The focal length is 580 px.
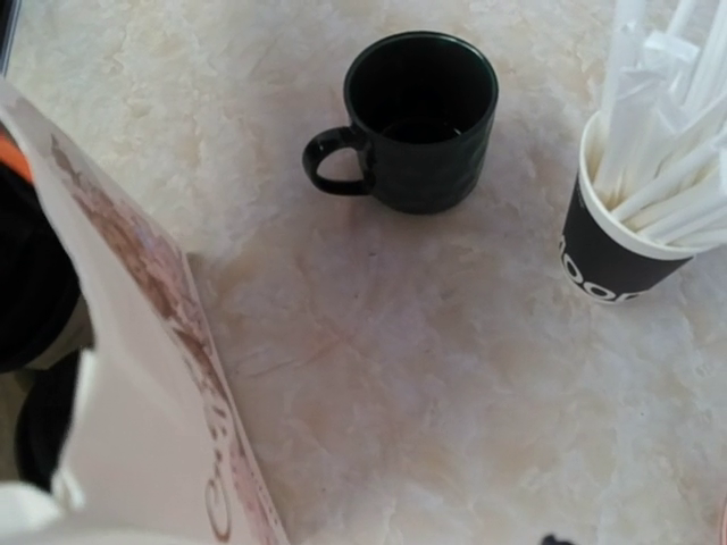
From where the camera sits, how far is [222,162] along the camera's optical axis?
41.5cm

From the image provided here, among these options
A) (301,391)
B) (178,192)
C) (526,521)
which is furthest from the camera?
(178,192)

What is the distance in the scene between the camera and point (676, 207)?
0.707 feet

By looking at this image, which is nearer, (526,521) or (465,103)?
(526,521)

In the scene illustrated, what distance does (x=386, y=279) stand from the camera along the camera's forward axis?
14.49 inches

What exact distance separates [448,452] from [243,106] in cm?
29.4

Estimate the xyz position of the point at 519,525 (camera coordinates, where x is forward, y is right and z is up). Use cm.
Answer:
(30.3, 9.1, -14.1)

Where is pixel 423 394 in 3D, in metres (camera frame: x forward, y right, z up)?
(0.337, 0.038, -0.072)

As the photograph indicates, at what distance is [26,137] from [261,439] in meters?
0.215

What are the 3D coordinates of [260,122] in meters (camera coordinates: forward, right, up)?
(0.427, -0.073, 0.114)

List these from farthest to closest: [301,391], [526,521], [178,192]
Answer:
[178,192] > [301,391] > [526,521]

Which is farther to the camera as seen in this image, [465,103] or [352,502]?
[465,103]

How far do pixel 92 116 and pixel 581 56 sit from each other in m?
0.401

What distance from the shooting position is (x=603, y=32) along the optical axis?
43.5 cm

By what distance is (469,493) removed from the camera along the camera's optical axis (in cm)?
31.3

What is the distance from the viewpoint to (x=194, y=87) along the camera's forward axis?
1.470 ft

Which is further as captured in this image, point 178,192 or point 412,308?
point 178,192

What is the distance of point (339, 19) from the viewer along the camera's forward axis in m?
0.463

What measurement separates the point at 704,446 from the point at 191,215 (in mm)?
367

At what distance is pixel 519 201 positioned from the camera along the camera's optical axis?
0.381m

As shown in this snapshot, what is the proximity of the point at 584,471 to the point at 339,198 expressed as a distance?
0.234 meters

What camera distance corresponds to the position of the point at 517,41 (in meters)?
0.438

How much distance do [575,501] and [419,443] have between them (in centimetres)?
9.5
